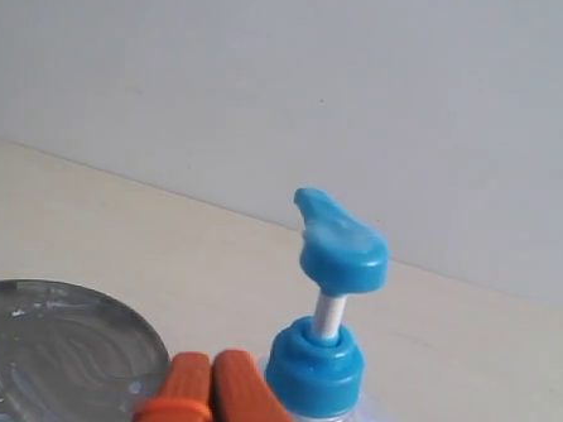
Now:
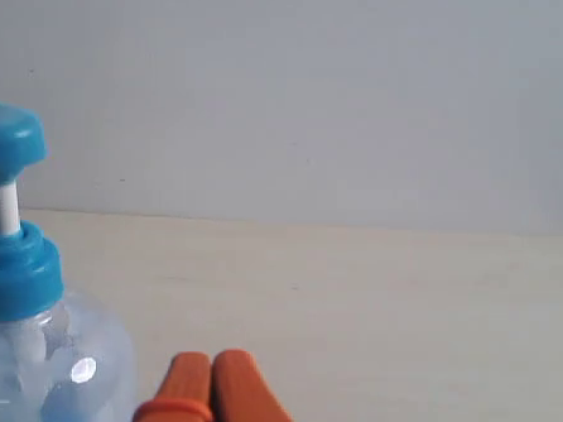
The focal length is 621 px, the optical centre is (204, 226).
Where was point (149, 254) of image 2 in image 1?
[393, 310]
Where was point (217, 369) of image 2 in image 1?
on the gripper
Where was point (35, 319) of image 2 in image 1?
[329, 420]
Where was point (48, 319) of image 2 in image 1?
[339, 421]
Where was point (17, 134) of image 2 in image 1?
[368, 263]
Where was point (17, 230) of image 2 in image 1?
[334, 335]
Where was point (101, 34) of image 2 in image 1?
[402, 83]
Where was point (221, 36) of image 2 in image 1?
[535, 105]
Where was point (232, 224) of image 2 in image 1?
[491, 300]
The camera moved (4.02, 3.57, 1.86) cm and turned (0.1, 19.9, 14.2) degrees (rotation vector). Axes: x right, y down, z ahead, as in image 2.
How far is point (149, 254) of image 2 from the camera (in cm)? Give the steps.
Same point in image 1: (393, 310)
Lens distortion: small
Corrected for the turn = (393, 310) rotated by (-0.1, -19.9, -14.2) degrees = (188, 287)
Disparity in x = 188 - 149 = 39 px
Pixels from centre = 188 - 204 = -16 px
Depth = (focal length · move right - pixels from centre · move ahead) / disparity = (621 · 4.02 - (-16) · 1.86) / 39 = (2496.42 - (-29.76)) / 39 = 2526.18 / 39 = 64.8 cm
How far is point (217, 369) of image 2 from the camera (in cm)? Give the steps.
Same point in image 1: it moves with the camera, so can't triangulate
Estimated depth ≈ 10.7 cm
